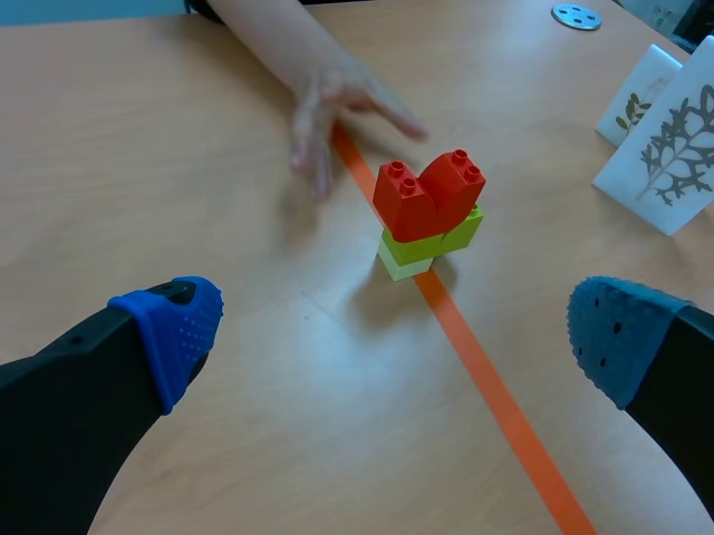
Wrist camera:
Operator: Estimate the camera's range to the red brick at column 426, row 194.
Robot: approx. 26.9cm
Operator: Estimate the camera's range to the spot at column 88, row 48.
Robot: approx. 46.2cm
Operator: Estimate the camera's range to the spot at column 127, row 139.
Robot: approx. 39.3cm
